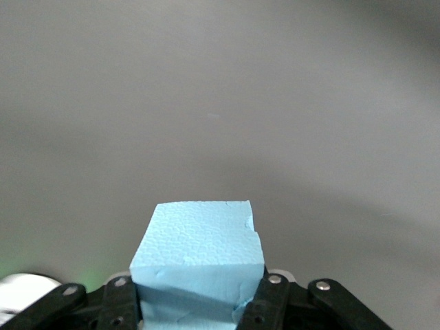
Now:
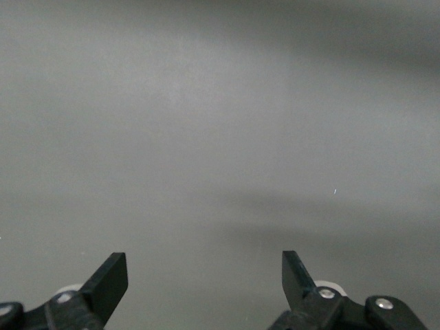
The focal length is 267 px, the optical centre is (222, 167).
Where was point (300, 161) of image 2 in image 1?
[184, 72]
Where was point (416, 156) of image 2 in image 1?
[308, 98]
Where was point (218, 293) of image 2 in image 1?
[78, 198]
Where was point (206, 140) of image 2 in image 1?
[79, 18]
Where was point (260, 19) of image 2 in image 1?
out of view
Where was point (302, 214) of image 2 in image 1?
[177, 133]
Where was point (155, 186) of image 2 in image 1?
[12, 61]
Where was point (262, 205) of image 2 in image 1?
[135, 112]
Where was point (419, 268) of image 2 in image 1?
[283, 213]
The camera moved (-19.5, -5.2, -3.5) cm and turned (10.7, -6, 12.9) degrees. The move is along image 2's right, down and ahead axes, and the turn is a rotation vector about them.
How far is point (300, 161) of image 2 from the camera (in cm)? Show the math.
In image 1: (184, 72)
Lens distortion: small
Without the rotation = (184, 72) rotated by (-10.7, 6, -12.9) degrees = (199, 133)
Disparity in x = 199 - 300 = -101 px
Pixels from centre = 199 - 222 = -23 px
Depth = (focal length * move right - pixels from centre * move ahead) / disparity = (267 * (-19.5) - (-23) * (-3.5)) / (-101) = (-5206.5 - 80.5) / (-101) = -5287 / (-101) = 52.3 cm
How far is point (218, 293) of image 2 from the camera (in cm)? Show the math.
In image 1: (78, 198)
Lens distortion: small
Without the rotation = (78, 198) rotated by (-10.7, 6, -12.9) degrees = (122, 276)
Disparity in x = 122 - 218 = -96 px
Pixels from centre = 122 - 222 = -100 px
Depth = (focal length * move right - pixels from centre * move ahead) / disparity = (267 * (-19.5) - (-100) * (-3.5)) / (-96) = (-5206.5 - 350) / (-96) = -5556.5 / (-96) = 57.9 cm
